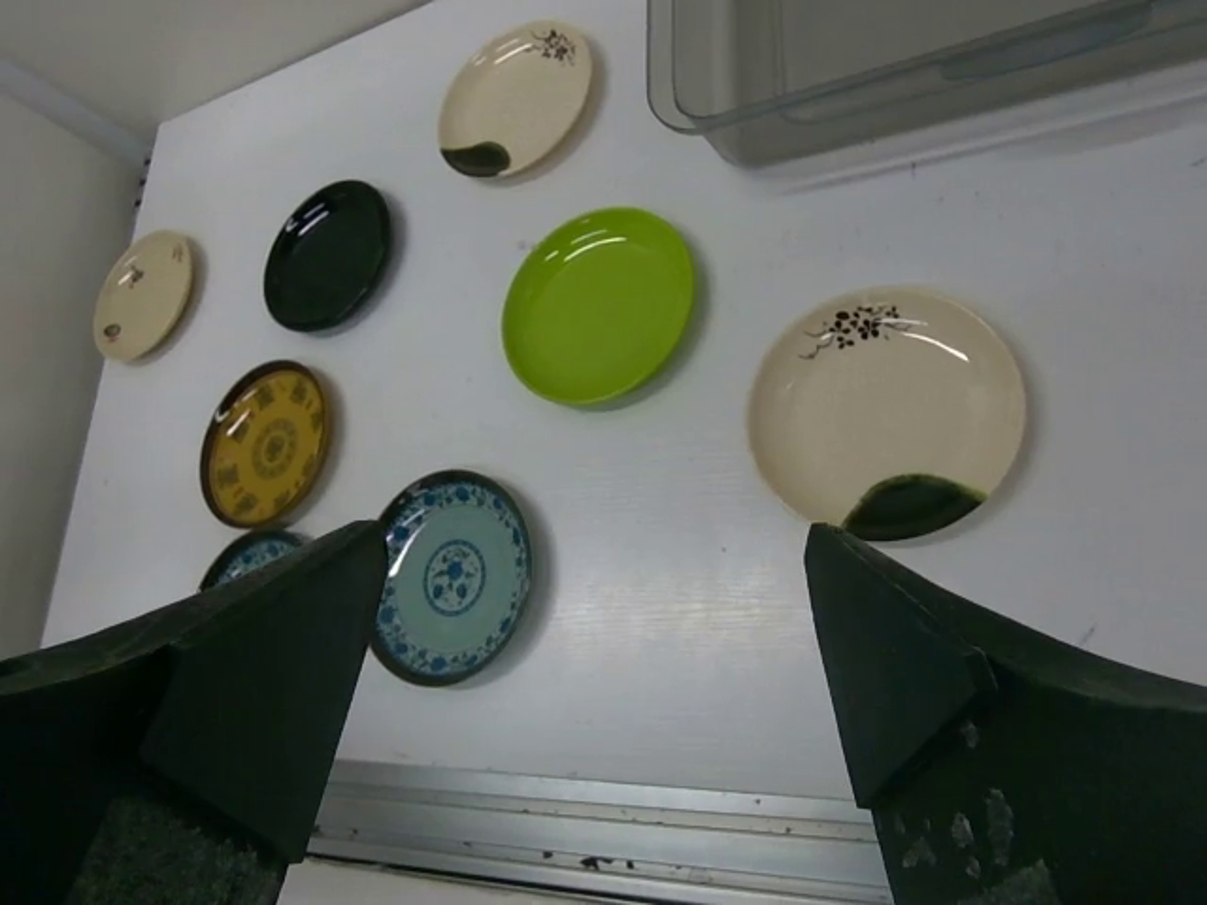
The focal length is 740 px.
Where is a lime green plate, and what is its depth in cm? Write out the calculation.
Pixel: (596, 312)
Edge pixels: (523, 382), (675, 230)
Size in pixels = sqrt((675 - 523)^2 + (382 - 230)^2) = 215 px
Actual size: about 15.2 cm
Distance = focal length * actual size / size in pixels = 740 * 15.2 / 215 = 52.3 cm
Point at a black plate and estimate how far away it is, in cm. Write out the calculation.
Pixel: (329, 255)
Edge pixels: (288, 326), (371, 187)
Size in pixels = sqrt((371 - 288)^2 + (326 - 187)^2) = 162 px
Actual size: about 14.6 cm
Distance = focal length * actual size / size in pixels = 740 * 14.6 / 162 = 66.7 cm
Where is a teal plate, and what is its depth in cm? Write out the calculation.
Pixel: (459, 545)
Edge pixels: (445, 683), (462, 472)
Size in pixels = sqrt((462 - 445)^2 + (683 - 472)^2) = 212 px
Actual size: about 14.6 cm
Distance = focal length * actual size / size in pixels = 740 * 14.6 / 212 = 51.0 cm
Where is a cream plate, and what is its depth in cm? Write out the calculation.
Pixel: (887, 415)
Edge pixels: (793, 507), (980, 321)
Size in pixels = sqrt((980 - 793)^2 + (507 - 321)^2) = 264 px
Actual size: about 15.1 cm
Distance = focal length * actual size / size in pixels = 740 * 15.1 / 264 = 42.3 cm
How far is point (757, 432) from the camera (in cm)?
45.8
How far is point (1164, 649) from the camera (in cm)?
34.6
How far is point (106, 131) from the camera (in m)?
0.891
